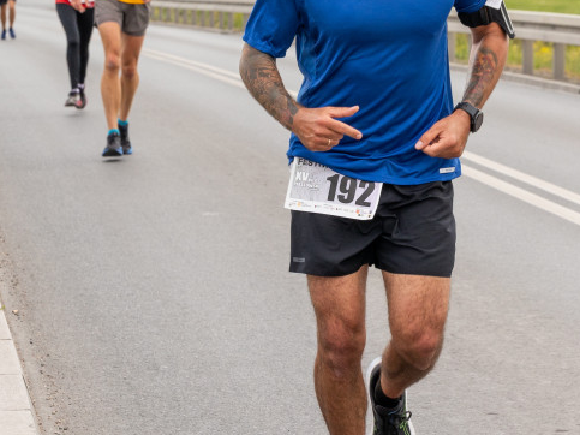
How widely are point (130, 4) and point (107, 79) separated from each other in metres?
0.59

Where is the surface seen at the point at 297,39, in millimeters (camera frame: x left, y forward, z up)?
(-21, 4948, 505)

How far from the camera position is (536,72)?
2176 centimetres

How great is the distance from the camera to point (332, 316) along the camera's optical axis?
477 cm

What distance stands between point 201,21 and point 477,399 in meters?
34.0

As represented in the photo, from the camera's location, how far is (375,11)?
4619 millimetres

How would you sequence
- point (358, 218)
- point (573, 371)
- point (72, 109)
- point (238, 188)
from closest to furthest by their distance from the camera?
point (358, 218)
point (573, 371)
point (238, 188)
point (72, 109)

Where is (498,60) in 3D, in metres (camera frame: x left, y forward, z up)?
(-0.59, 4.93, 0.44)

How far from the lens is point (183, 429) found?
232 inches

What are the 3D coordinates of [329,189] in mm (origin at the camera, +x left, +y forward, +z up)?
(-106, 4699, 76)

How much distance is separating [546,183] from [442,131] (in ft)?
24.0

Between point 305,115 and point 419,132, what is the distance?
1.06ft

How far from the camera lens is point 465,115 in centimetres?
474

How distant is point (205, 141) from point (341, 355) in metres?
9.62

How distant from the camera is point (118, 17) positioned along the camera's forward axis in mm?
12643

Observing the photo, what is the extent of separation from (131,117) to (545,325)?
9291mm

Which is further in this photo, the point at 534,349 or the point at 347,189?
the point at 534,349

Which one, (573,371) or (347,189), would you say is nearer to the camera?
(347,189)

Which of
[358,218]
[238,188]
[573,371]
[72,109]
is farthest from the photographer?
[72,109]

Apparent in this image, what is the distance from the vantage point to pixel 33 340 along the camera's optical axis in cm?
722

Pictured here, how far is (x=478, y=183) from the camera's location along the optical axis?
39.1 ft

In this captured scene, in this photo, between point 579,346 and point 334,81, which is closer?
point 334,81

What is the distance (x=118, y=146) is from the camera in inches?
514
